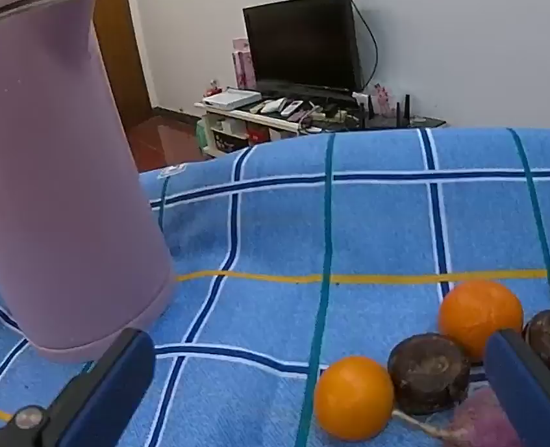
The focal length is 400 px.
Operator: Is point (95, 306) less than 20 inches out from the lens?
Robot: Yes.
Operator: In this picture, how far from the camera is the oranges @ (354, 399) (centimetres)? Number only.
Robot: 15.7
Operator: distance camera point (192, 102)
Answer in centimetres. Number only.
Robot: 339.4
